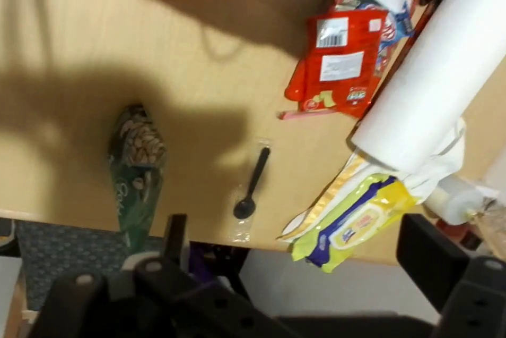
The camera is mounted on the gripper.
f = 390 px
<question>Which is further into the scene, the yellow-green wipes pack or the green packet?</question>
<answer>The yellow-green wipes pack</answer>
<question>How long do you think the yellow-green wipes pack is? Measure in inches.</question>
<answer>8.3 inches</answer>
